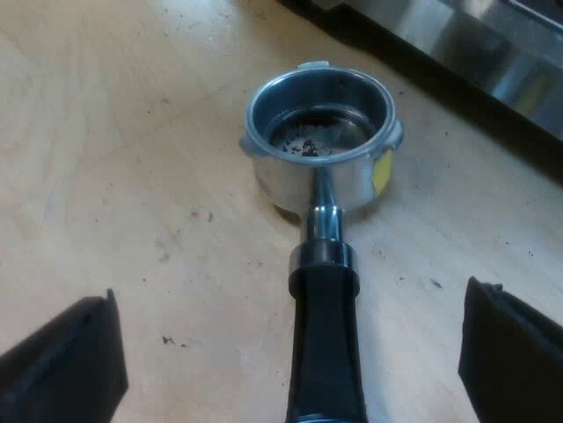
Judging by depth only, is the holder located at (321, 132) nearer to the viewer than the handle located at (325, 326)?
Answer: no
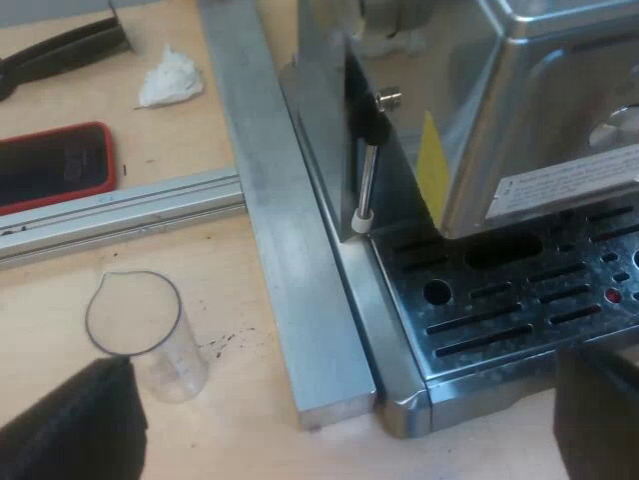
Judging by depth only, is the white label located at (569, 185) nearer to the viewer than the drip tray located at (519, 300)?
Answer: yes
